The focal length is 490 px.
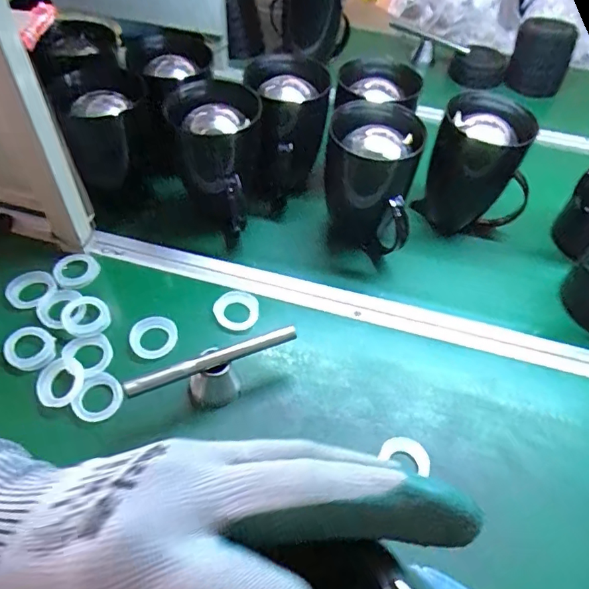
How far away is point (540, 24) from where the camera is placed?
3.488ft

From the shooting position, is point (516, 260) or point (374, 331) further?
point (516, 260)

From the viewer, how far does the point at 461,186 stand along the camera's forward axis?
743mm

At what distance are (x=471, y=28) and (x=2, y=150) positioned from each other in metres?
1.640

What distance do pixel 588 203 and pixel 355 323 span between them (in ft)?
1.281

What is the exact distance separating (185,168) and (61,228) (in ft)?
0.693

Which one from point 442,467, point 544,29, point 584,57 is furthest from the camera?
point 584,57

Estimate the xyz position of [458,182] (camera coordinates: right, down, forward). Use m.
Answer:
(0.249, -0.169, 0.739)

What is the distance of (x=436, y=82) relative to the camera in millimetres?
1187

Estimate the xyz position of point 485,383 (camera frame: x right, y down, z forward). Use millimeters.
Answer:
(244, 113, 625)

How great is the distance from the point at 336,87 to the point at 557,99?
73.8 cm

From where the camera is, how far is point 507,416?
23.42 inches

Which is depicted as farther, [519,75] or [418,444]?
[519,75]

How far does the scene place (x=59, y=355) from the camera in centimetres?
59.7

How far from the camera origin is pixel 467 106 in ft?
2.283

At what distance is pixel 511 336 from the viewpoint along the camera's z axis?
697 millimetres

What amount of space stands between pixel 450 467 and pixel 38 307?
55.1 cm

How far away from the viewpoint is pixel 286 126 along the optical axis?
0.741 m

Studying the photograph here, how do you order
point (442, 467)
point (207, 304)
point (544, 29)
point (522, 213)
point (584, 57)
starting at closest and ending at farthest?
point (442, 467), point (207, 304), point (522, 213), point (544, 29), point (584, 57)

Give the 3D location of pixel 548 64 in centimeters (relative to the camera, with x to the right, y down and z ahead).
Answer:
(57.9, -52.5, 111.4)

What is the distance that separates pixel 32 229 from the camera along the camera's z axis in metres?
0.763

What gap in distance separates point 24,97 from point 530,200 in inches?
27.24

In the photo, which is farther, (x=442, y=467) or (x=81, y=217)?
(x=81, y=217)
